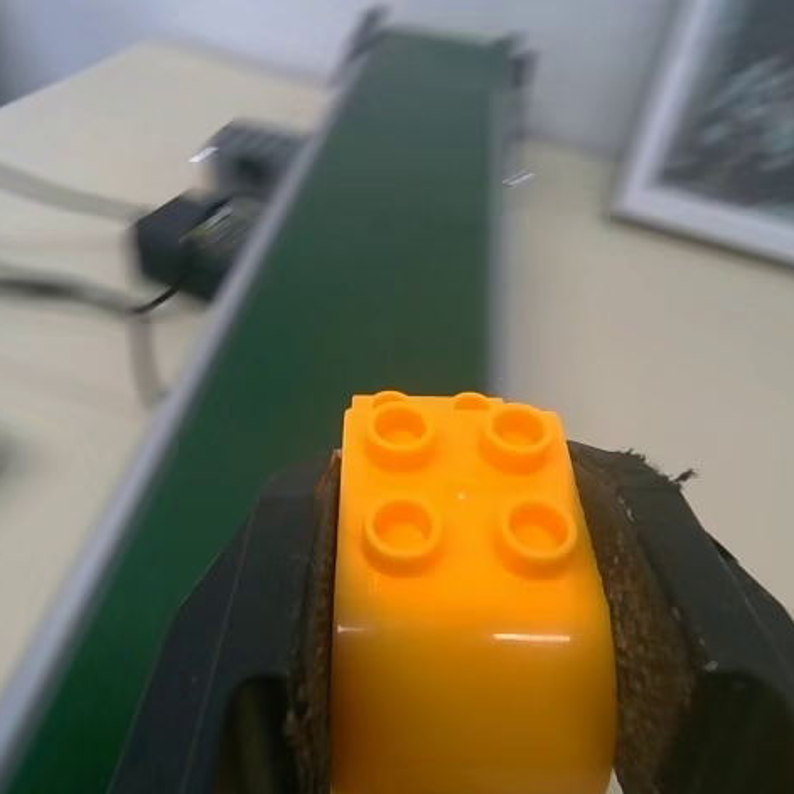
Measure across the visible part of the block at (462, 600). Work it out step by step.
Actual size ≈ 3.0 cm
Edges: (336, 600), (606, 600)
Size in the image = 606 − 336 = 270 px
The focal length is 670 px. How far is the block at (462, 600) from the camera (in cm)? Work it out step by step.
Depth = focal length × actual size ÷ size in the image = 670 × 3.0 ÷ 270 = 7.4 cm
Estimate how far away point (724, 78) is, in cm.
44.7
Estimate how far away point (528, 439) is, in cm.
9.3
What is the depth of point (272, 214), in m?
0.298
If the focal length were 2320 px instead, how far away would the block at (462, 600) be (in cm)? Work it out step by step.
Depth = focal length × actual size ÷ size in the image = 2320 × 3.0 ÷ 270 = 25.8 cm
